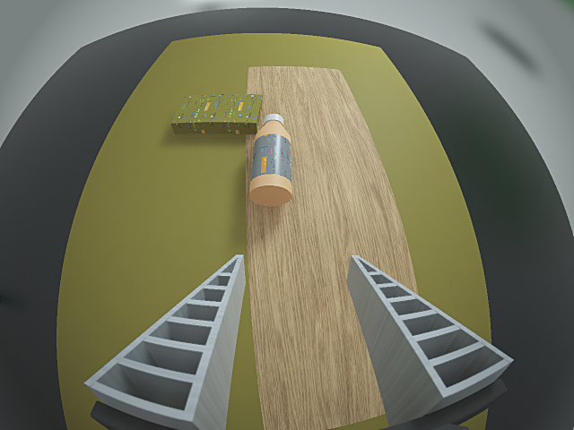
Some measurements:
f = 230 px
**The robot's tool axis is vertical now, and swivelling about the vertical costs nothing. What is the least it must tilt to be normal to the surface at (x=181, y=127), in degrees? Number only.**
88

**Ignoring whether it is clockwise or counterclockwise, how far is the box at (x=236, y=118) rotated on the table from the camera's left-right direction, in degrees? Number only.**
2

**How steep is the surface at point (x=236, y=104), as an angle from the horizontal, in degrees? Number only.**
0

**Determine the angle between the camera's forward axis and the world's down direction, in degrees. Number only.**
25

